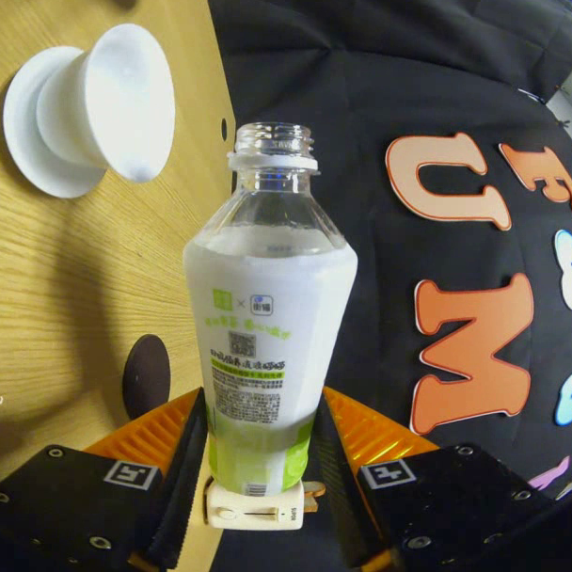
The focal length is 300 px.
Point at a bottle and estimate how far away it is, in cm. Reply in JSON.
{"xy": [269, 256], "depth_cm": 8.1}
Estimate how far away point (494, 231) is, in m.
0.485
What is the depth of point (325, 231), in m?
0.092
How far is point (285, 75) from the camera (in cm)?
57.7
